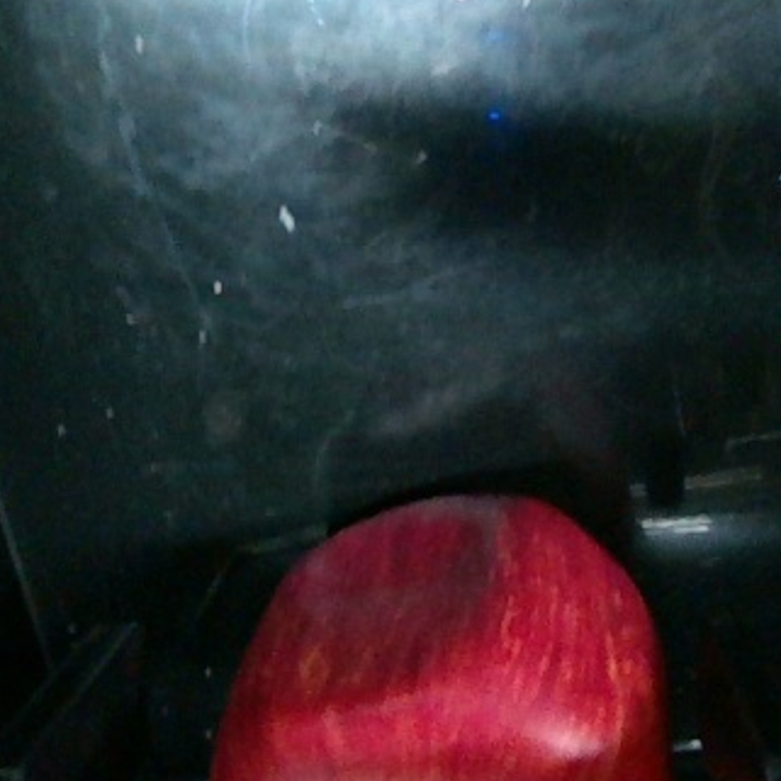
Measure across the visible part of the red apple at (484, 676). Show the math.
True size ≈ 5.8 cm
Endpoints: (237, 676), (662, 676)
Size in pixels = 662 - 237 = 425 px
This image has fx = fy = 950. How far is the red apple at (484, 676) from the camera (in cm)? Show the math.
Distance from the camera = focal length · true size / size in pixels = 950 · 5.8 / 425 = 13.0 cm
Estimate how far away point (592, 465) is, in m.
0.170
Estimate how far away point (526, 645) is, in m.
0.120
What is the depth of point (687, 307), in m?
0.160
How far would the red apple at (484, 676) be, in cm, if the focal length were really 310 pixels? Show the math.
Distance from the camera = focal length · true size / size in pixels = 310 · 5.8 / 425 = 4.2 cm
